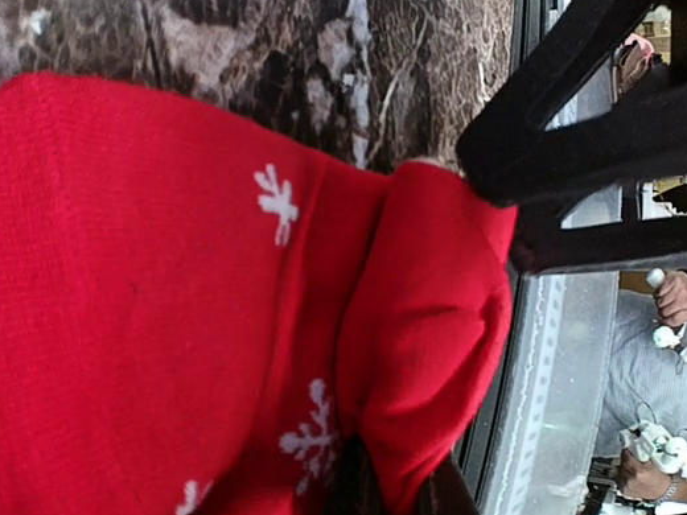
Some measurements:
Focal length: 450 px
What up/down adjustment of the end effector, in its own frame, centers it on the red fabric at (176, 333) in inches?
Up: 1.8 inches.

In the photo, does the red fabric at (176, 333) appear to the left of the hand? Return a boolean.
True

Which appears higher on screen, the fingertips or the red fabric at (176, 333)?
The red fabric at (176, 333).

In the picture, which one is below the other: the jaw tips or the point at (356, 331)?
The jaw tips.

